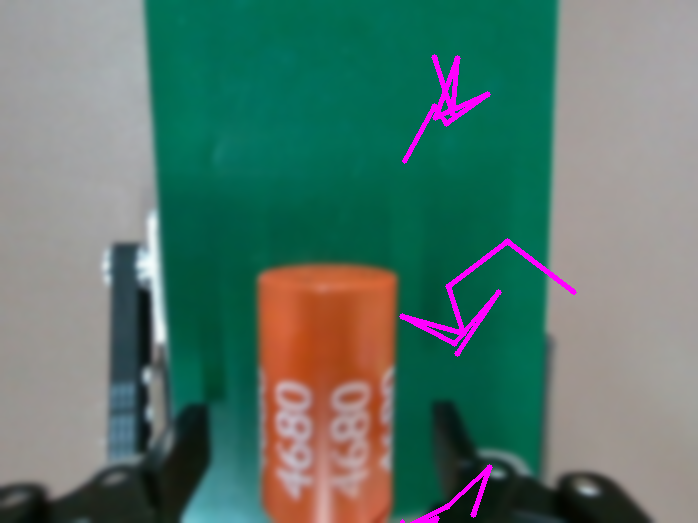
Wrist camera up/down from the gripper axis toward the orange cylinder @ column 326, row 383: Up
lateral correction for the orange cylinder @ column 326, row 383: 0.4 cm right
